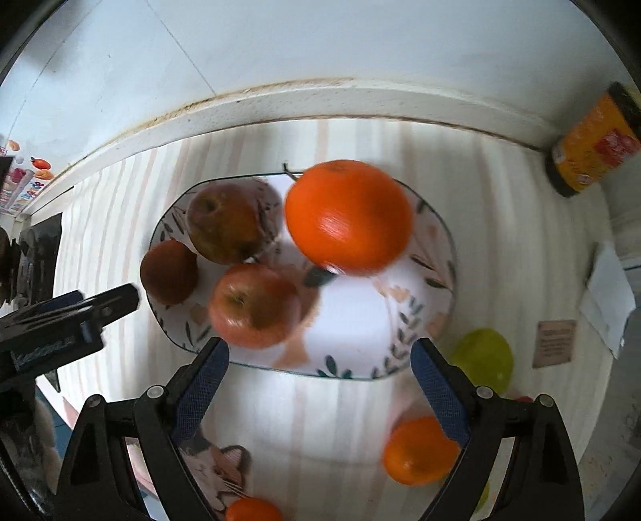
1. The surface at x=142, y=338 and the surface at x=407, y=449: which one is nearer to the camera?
surface at x=407, y=449
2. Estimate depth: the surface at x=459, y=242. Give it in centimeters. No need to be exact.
19
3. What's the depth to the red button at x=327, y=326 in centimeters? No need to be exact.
red button not found
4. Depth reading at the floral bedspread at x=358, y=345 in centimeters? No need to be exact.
floral bedspread not found
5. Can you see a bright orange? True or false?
true
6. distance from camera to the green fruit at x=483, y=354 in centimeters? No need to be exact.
14
